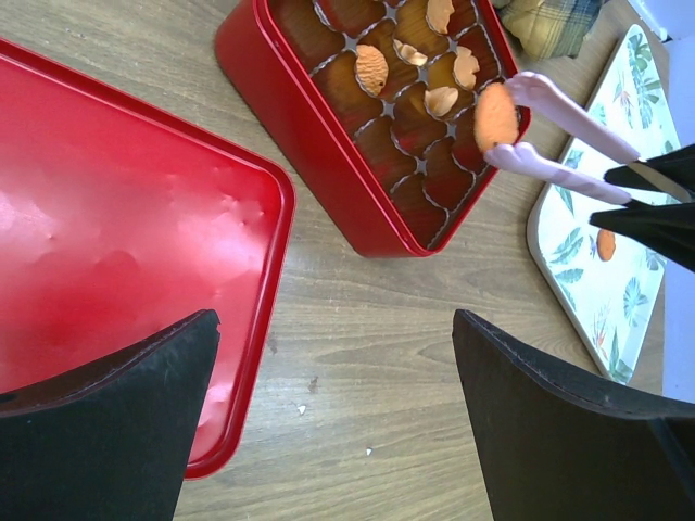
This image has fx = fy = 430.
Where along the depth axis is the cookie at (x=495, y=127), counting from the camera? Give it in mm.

230 mm.

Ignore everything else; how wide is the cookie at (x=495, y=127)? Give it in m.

0.023 m.

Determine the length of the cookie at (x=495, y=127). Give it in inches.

1.3 in.

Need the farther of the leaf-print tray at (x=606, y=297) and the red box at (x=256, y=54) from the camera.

The leaf-print tray.

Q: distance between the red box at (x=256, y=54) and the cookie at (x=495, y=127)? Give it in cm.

13.3 cm.

